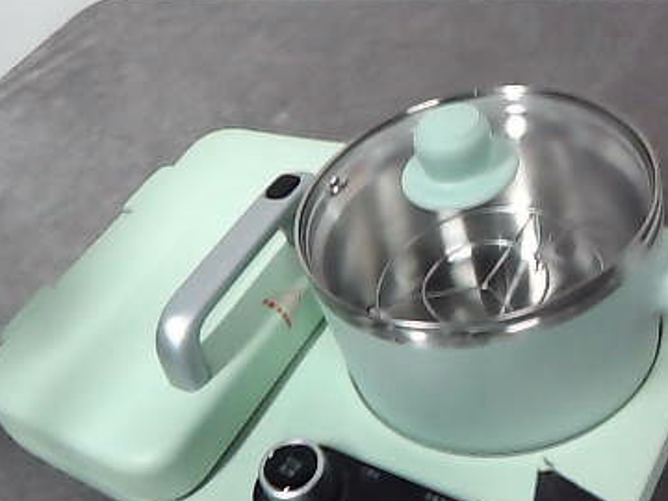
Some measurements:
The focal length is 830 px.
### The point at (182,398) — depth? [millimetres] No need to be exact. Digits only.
414

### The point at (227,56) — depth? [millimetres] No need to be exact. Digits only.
876

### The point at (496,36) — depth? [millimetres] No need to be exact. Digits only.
753

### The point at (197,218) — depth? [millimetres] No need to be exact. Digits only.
519

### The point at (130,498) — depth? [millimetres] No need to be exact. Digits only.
421

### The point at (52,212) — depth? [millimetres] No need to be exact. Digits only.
747

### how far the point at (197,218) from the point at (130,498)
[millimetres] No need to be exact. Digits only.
180

